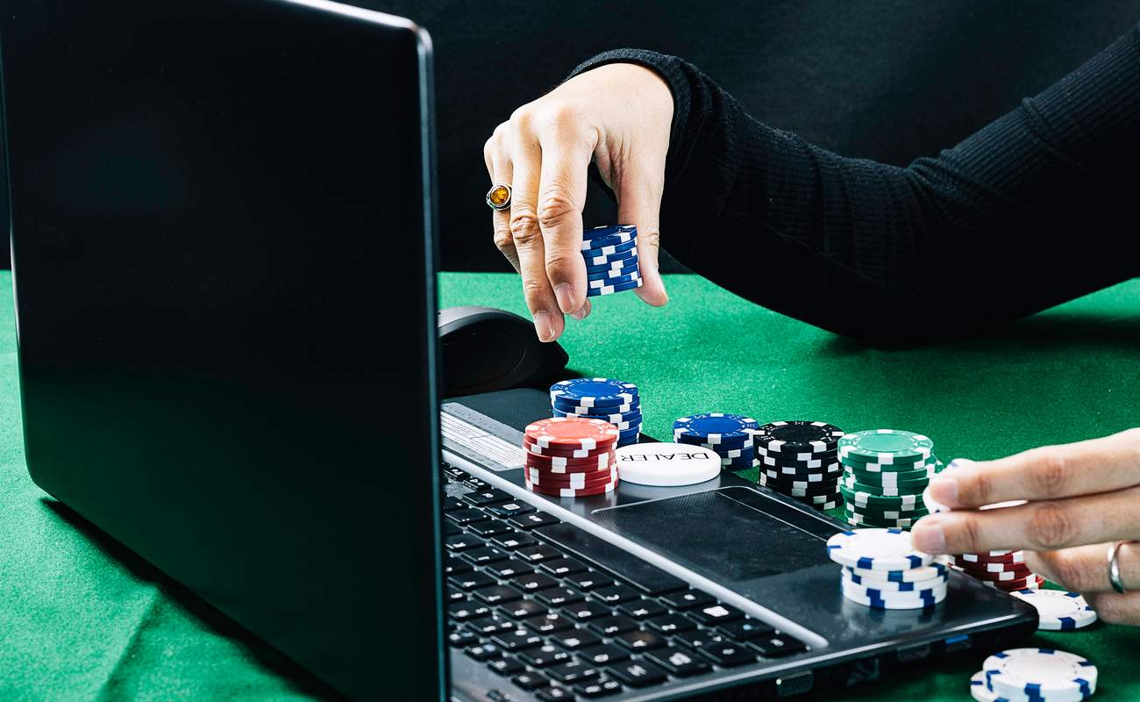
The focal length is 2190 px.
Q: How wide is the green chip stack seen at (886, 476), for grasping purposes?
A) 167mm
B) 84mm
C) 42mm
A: C) 42mm
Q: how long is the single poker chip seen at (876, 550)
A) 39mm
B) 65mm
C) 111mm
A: A) 39mm
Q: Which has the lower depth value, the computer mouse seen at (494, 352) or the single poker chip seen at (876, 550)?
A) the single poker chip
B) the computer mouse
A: A) the single poker chip
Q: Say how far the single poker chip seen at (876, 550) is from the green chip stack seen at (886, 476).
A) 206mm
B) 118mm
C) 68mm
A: B) 118mm
